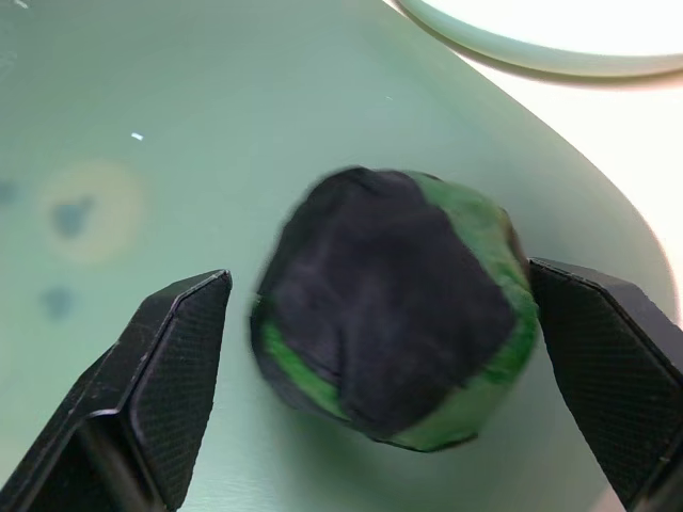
Input: pixel [469, 385] further from lens than pixel [639, 225]
(A) Yes
(B) No
Output: (B)
Input: pixel [169, 334] further from lens than pixel [543, 85]
(A) Yes
(B) No
Output: (B)
Input: pixel [407, 408] further from lens than pixel [508, 34]
(A) No
(B) Yes
Output: (A)
Input: From this vantage point, how far off is pixel [276, 486]?
(A) 155 mm
(B) 101 mm
(C) 66 mm
Output: (B)
Input: Say how far pixel [508, 34] is from pixel [543, 85].
Output: 28 mm
Input: What's the straight distance from pixel [639, 225] over to pixel [276, 486]?
(A) 92 mm
(B) 141 mm
(C) 216 mm
(D) 60 mm
Output: (B)
